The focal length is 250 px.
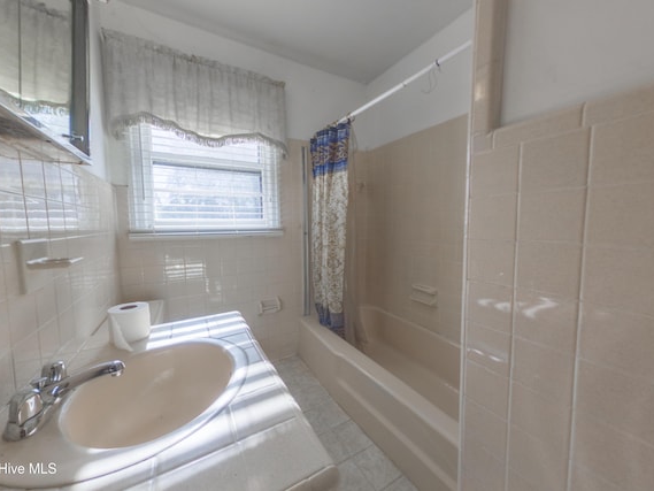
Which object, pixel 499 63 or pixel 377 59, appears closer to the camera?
pixel 499 63

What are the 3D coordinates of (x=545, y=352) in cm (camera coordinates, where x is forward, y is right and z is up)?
(57, 49, -24)

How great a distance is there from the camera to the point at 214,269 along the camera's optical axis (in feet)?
5.60

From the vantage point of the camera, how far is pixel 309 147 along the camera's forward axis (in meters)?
1.98

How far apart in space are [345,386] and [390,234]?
4.05ft

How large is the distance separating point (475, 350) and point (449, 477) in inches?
25.6

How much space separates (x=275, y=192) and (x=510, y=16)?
1511 millimetres

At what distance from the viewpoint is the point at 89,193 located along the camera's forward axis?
0.98 meters

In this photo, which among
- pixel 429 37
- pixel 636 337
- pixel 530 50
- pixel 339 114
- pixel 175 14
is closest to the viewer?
pixel 636 337

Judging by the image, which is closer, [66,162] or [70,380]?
[70,380]

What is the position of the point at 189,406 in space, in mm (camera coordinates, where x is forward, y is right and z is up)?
(739, -422, -489)

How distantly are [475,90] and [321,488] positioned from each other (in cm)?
92

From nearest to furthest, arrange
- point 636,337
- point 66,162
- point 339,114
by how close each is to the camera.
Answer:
point 636,337
point 66,162
point 339,114

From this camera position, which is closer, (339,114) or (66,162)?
(66,162)

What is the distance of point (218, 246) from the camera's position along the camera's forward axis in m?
1.71

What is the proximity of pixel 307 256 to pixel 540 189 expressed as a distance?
5.29 feet

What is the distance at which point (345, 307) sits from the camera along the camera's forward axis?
1.94m

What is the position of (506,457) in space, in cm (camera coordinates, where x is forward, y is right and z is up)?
(65, 46, -54)

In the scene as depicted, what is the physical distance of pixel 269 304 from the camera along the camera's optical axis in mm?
1904

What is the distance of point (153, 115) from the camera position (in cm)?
142

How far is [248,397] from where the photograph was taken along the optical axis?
56cm

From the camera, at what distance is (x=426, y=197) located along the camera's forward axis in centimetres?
183

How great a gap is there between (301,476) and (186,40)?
2196 millimetres
